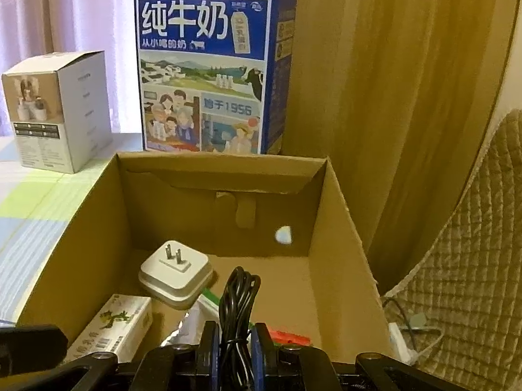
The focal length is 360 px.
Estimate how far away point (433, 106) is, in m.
0.600
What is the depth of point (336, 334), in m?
0.281
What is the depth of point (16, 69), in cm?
45.6
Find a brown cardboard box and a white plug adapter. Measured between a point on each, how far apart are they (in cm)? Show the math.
Brown cardboard box: pixel (225, 206), depth ≈ 36.7 cm
White plug adapter: pixel (177, 271), depth ≈ 35.4 cm
Offset in the image plane ≈ 8.1 cm
Depth offset = 36.7 - 35.4 = 1.3 cm
Straight-line distance = √(offset in the image plane² + depth offset²) = √(8.1² + 1.3²) = 8.2 cm
